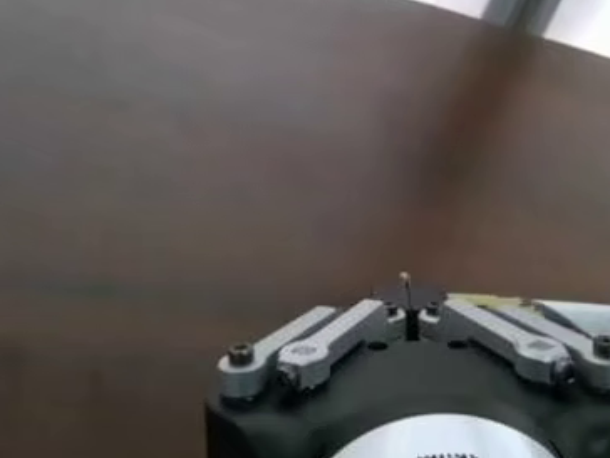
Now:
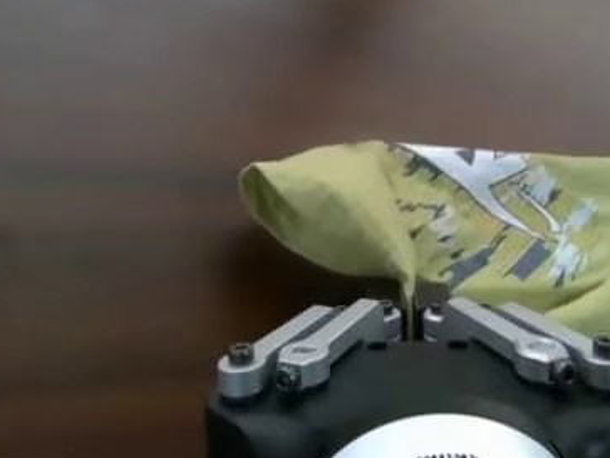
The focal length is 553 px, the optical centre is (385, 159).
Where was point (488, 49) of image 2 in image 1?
[609, 175]
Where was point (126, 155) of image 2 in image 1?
[195, 289]
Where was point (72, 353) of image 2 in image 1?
out of view
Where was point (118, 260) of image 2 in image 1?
[164, 411]
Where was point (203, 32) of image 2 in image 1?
[293, 164]
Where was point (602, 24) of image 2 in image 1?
out of view
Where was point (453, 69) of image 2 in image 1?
[567, 198]
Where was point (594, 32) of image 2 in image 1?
out of view
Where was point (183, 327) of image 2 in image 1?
out of view
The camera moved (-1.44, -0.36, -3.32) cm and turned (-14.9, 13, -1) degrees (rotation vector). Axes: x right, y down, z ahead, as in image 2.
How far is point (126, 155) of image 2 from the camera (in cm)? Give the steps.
Match in image 1: (195, 289)
Lens distortion: small
With the camera's turn undone = (195, 289) rotated by (14.9, -13, 1) degrees = (46, 144)
Shift in x = 46 − 126 = -80 px
Pixels from centre = 46 − 385 = -339 px
Depth = (focal length × move right − pixels from centre × move ahead) ÷ shift = (553 × (-1.44) − (-339) × (-3.32)) ÷ (-80) = (-796.32 − 1125.48) ÷ (-80) = -1921.8 ÷ (-80) = 24.0 cm
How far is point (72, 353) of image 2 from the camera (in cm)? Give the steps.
Match in image 1: out of view, so can't triangulate
Depth ≈ 18.7 cm
